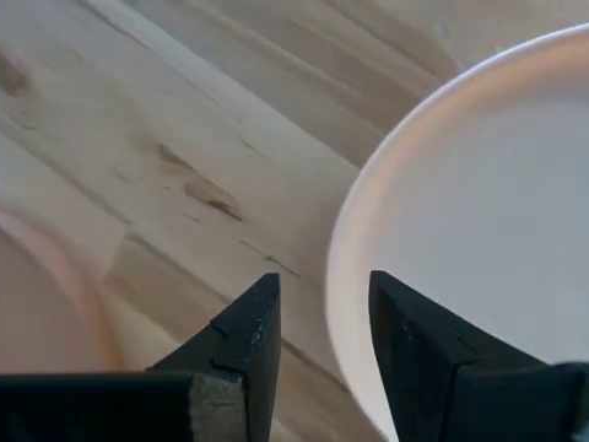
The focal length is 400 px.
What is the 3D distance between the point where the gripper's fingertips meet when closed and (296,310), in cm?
8.3

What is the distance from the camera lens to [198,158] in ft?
0.602

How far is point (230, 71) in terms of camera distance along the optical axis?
0.556 feet

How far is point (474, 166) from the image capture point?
15.2cm

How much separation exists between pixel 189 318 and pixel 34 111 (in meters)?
0.134

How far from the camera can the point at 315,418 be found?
201mm

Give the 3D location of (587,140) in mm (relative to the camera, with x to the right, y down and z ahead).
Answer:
(103, -28, 140)

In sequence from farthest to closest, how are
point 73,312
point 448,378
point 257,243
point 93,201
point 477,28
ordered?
point 73,312 → point 93,201 → point 257,243 → point 477,28 → point 448,378

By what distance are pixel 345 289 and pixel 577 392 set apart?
13.2cm

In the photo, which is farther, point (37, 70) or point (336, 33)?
point (37, 70)

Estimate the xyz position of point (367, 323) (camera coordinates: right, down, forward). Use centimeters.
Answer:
(3.2, 4.5, 17.3)

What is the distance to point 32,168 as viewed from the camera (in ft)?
0.696

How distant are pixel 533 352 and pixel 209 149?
16.3cm

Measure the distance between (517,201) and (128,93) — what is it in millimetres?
174

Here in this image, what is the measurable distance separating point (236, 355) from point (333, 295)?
0.348 feet

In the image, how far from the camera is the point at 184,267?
0.200m

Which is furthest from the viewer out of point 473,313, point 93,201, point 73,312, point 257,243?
point 73,312

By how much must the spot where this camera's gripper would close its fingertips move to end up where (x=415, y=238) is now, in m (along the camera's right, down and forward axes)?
(0.041, -0.011, 0.056)

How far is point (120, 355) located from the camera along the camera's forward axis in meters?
0.228

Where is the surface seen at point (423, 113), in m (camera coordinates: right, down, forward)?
(0.045, -0.037, 0.139)

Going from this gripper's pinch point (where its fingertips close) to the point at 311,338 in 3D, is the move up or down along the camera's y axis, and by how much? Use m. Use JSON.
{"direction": "down", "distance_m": 0.037}

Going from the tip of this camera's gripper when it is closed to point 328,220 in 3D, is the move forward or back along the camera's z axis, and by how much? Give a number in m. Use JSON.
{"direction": "forward", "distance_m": 0.064}

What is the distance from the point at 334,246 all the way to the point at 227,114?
0.243ft

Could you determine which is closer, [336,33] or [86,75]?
[336,33]

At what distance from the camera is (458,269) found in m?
0.163

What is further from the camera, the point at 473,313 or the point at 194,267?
the point at 194,267

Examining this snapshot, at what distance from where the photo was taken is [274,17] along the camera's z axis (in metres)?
0.159
